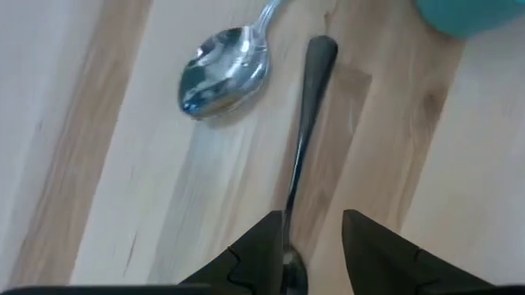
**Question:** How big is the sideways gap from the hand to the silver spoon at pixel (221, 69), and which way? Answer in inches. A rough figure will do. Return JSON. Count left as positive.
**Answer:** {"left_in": 2}

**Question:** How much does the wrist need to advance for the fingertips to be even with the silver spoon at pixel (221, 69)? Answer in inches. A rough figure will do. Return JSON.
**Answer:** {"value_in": 3}

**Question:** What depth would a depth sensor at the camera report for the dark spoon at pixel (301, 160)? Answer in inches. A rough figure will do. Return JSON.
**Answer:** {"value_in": 7}

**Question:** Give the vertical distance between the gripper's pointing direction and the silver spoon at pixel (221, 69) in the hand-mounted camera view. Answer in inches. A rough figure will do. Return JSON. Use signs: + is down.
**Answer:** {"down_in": -2}

